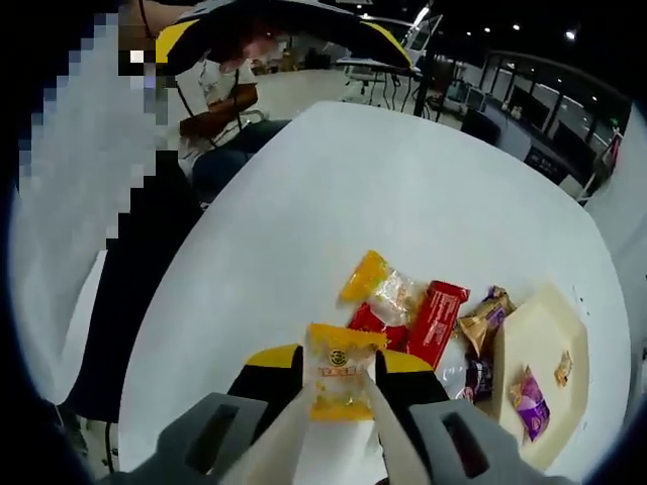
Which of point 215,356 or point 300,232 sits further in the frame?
point 300,232

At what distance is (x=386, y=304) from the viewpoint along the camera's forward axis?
6.01 inches

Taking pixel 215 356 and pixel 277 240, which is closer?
pixel 215 356

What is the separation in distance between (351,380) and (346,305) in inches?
2.53

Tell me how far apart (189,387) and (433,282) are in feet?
0.734

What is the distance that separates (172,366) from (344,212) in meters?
0.230

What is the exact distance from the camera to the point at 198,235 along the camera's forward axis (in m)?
0.201

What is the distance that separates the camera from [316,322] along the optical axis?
15.9cm

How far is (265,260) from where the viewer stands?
18.9 cm

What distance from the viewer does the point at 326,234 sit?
210 mm

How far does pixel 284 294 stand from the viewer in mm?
171

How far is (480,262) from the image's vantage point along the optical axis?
20.2 cm

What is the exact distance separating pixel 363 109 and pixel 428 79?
41.9 cm

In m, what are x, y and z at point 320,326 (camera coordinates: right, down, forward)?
(-0.011, 0.052, 0.143)

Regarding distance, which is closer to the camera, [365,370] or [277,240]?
[365,370]

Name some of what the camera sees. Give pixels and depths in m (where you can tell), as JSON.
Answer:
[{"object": "tray", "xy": [531, 338]}, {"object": "yellow snack packet", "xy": [341, 384], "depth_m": 0.116}, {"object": "white worktop", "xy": [334, 192], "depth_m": 0.248}]

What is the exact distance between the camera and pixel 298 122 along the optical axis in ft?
1.247

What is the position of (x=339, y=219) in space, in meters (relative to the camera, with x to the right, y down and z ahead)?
(0.003, -0.034, 0.222)
